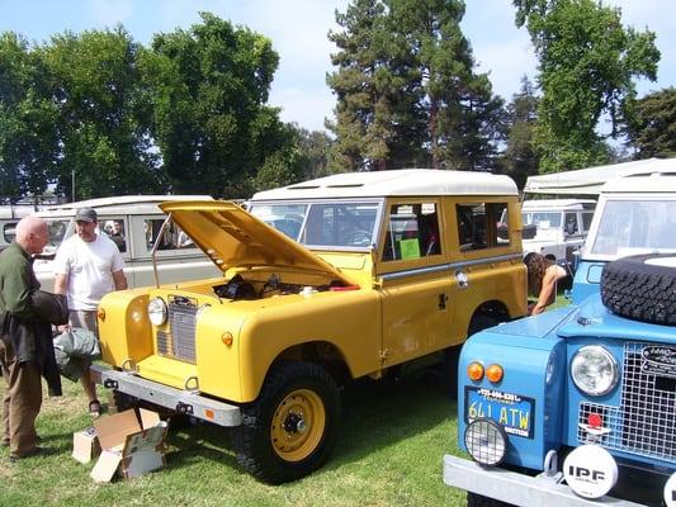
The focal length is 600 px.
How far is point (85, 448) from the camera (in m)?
4.559
